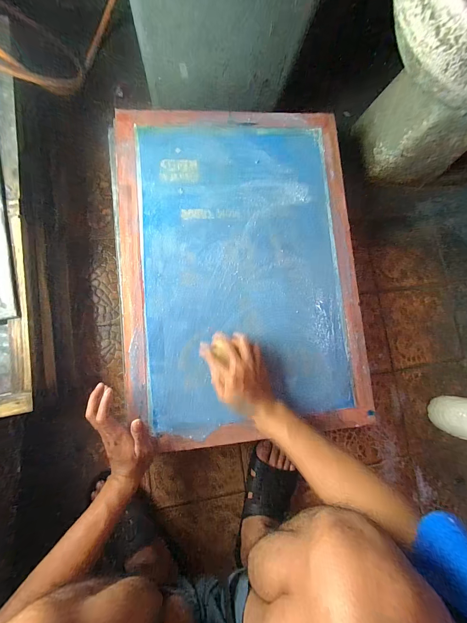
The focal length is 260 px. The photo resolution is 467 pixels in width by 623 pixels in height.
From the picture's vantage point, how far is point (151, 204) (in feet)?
1.71

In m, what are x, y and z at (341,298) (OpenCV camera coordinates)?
(0.223, -0.026, 0.542)

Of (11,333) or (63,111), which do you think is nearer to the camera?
(11,333)

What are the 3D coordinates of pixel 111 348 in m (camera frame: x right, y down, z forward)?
(-0.271, 0.082, 0.589)

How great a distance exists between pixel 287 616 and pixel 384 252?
730 mm

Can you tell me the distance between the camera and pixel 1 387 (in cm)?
44.1

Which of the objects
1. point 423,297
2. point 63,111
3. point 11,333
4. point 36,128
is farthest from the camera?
point 423,297

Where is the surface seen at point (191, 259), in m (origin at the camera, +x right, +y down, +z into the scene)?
(-0.081, -0.102, 0.519)

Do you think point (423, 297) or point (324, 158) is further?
point (423, 297)

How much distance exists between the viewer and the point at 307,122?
57.7 cm

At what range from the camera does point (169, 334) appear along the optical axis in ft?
1.63

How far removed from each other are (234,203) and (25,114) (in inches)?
16.28

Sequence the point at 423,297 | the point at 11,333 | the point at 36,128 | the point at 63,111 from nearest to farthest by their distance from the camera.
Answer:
the point at 11,333 → the point at 36,128 → the point at 63,111 → the point at 423,297

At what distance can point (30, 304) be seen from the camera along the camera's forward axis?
1.460 feet

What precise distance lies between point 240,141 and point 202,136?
0.08 metres

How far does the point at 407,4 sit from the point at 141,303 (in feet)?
1.97

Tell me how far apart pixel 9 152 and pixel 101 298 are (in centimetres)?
30.1

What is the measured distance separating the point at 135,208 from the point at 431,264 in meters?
0.75

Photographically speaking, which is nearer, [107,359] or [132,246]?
[132,246]

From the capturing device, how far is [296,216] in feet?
1.81

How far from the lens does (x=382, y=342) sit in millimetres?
674

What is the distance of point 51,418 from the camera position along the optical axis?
1.814 feet

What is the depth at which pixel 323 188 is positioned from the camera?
22.23 inches
